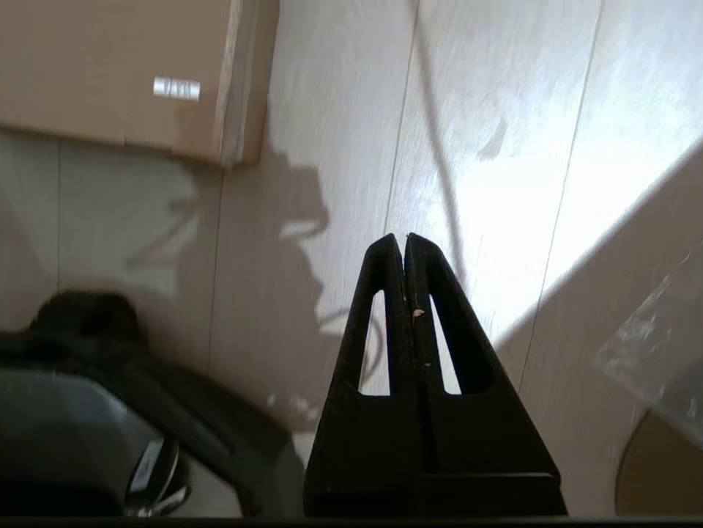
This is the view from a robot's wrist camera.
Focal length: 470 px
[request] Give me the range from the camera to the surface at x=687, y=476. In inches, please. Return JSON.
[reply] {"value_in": 22.4}
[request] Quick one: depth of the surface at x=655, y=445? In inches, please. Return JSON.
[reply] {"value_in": 22.8}
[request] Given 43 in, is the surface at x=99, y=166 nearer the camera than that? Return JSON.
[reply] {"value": true}
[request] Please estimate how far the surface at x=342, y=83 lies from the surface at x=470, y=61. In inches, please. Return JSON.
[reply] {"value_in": 5.8}
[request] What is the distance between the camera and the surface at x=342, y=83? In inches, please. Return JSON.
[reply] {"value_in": 21.5}
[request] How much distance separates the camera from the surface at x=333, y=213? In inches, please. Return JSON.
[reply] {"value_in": 22.6}
